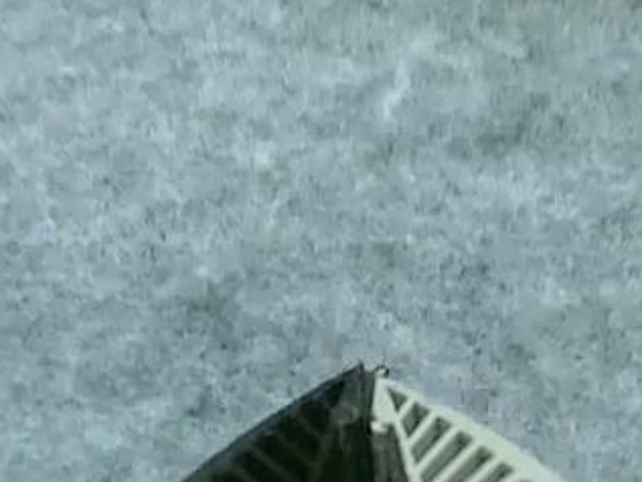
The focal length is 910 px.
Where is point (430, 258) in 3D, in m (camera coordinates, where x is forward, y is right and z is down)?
(0.151, 0.018, 0.003)

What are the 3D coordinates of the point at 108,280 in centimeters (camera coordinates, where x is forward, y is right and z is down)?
(15.6, -3.5, 0.7)

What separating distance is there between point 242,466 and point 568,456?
2.36 inches

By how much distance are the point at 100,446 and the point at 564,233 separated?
83 millimetres

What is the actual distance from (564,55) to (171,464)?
0.310 feet

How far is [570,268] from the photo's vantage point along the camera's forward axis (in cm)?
14.8

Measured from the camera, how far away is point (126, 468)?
150 mm

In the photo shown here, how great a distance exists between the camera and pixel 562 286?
0.148 meters

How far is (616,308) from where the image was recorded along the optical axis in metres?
0.146

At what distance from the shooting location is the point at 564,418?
0.144 m

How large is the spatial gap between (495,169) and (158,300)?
0.197 feet

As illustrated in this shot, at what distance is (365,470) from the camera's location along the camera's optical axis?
0.121 m

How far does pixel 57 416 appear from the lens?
153 millimetres

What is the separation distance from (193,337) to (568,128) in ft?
0.235

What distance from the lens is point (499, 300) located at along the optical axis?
148 millimetres

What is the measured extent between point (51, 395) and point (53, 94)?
0.051 metres

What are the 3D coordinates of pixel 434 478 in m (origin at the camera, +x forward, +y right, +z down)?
(0.105, 0.013, 0.028)

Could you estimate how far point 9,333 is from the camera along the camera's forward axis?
0.156 metres
